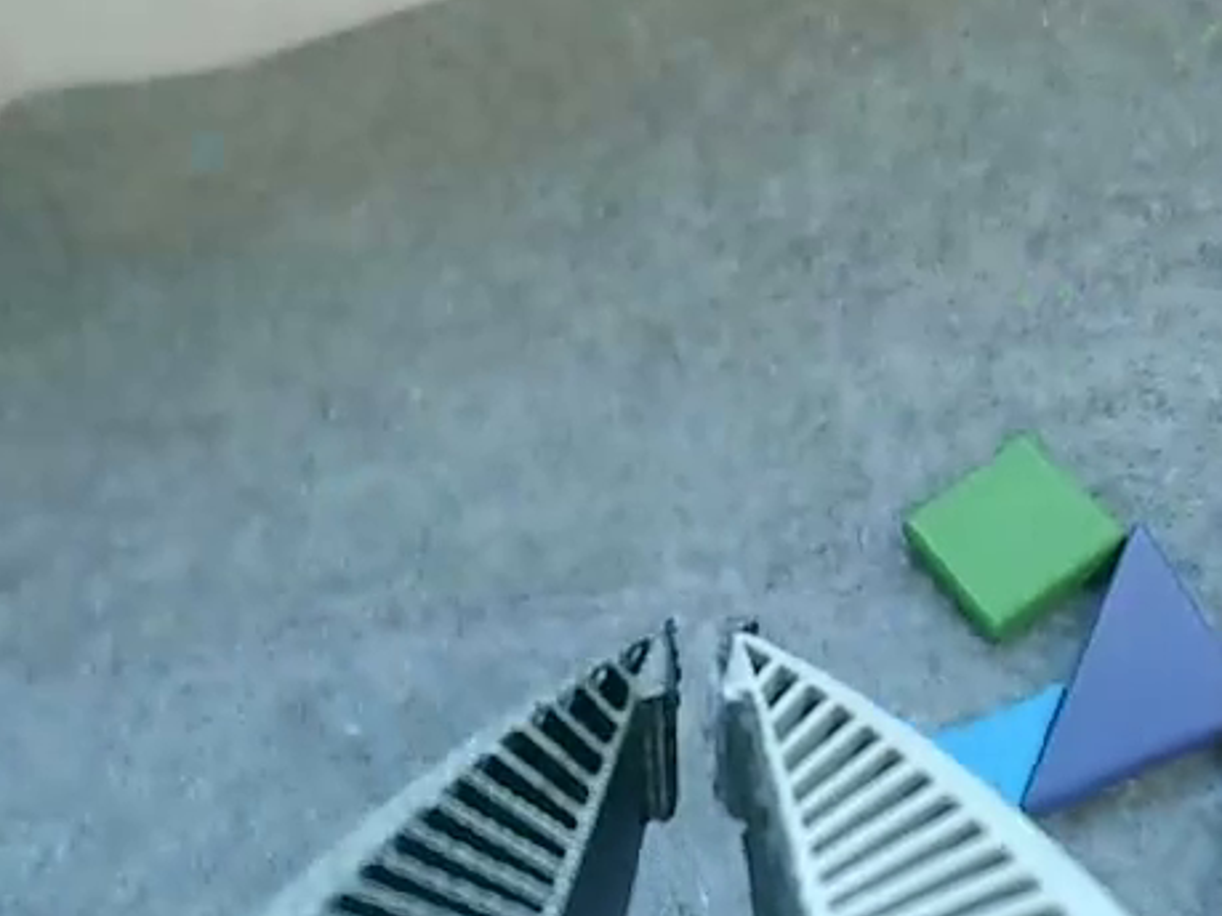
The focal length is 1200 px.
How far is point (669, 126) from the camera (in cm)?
37.3
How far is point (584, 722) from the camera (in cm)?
11.5
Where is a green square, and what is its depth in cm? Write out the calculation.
Position in the image: (1013, 531)
Edge pixels: (942, 591), (1080, 487)
Apparent span = sqrt((1080 - 942)^2 + (591 - 487)^2) = 173 px
Real span ≈ 3.6 cm
Depth = focal length * real span / apparent span = 1200 * 3.6 / 173 = 25.0 cm
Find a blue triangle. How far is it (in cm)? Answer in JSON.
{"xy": [1143, 667], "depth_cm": 23.1}
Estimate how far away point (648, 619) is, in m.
0.28
